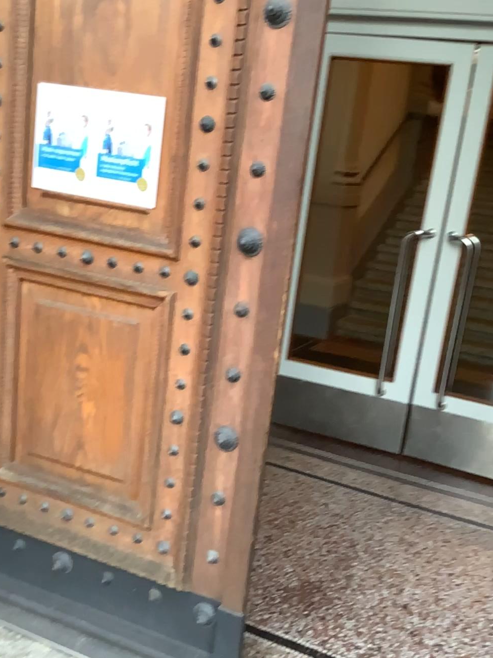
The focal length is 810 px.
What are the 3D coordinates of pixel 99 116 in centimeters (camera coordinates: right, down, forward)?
(-43, -61, 233)

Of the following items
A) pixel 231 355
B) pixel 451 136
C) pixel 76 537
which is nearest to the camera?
pixel 231 355

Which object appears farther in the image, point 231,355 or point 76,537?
point 76,537

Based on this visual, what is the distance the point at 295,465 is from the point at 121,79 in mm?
2491

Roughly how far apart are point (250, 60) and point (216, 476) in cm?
114

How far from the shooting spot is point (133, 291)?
7.77 feet

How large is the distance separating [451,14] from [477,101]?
442 millimetres

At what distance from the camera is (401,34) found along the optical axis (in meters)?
4.15

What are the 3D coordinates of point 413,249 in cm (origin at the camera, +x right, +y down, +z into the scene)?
(89, -42, 434)

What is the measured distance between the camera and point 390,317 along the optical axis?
449 cm

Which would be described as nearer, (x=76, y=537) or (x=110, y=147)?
(x=110, y=147)

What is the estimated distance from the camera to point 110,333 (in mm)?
2433

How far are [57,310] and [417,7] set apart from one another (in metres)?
2.66

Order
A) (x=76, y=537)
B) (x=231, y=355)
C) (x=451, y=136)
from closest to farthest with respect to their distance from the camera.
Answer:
(x=231, y=355), (x=76, y=537), (x=451, y=136)

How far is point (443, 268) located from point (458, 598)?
5.83ft

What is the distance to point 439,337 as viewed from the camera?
4.33m

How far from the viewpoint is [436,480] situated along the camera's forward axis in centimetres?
426

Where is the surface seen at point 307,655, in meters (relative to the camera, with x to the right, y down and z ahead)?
(0.20, 1.07, 2.62)

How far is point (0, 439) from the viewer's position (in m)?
2.67

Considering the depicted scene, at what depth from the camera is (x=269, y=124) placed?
6.83 feet

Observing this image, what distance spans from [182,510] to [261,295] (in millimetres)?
704

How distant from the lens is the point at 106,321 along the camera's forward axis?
2430 mm
